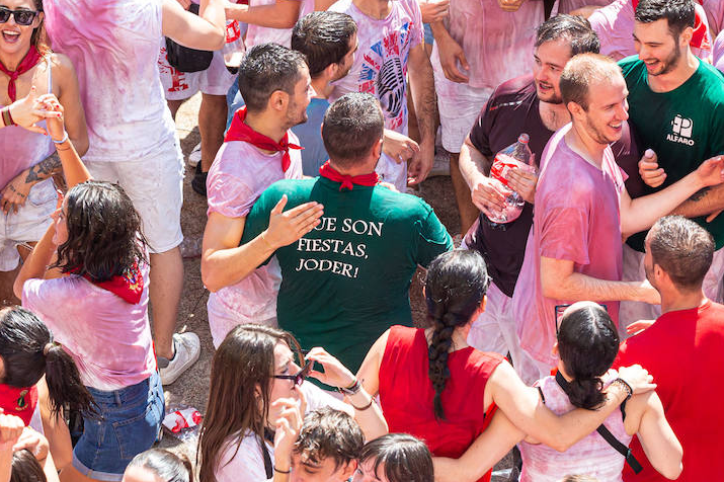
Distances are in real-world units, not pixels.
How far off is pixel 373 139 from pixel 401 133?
2749mm

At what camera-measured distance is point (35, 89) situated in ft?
37.2

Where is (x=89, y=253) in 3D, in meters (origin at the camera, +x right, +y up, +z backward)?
(-0.92, -0.04, -9.87)

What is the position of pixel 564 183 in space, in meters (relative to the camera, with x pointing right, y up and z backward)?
(0.70, 0.20, -10.12)

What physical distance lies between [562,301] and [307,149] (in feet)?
5.65

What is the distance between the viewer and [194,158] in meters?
16.0

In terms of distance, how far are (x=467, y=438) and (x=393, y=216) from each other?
1.29 metres

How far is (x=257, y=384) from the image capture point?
899 centimetres

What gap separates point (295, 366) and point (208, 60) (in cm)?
590

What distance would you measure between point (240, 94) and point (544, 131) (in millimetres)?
1175

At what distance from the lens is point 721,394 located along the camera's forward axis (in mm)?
9479

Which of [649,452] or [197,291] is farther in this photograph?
[197,291]

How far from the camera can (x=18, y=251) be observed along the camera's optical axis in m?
12.7

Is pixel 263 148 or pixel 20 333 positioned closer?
pixel 20 333

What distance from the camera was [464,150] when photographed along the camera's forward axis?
463 inches

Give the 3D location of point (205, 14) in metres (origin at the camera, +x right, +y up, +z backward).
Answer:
(-0.69, 0.99, -12.76)

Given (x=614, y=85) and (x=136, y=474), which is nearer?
(x=136, y=474)

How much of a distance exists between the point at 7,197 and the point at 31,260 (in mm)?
1147

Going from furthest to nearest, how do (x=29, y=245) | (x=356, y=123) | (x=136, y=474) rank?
(x=29, y=245) > (x=356, y=123) > (x=136, y=474)

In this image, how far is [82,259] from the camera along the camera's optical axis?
992 cm

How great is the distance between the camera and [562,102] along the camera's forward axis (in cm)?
1093

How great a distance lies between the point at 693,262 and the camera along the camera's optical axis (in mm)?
9358

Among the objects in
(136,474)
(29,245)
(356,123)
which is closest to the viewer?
(136,474)
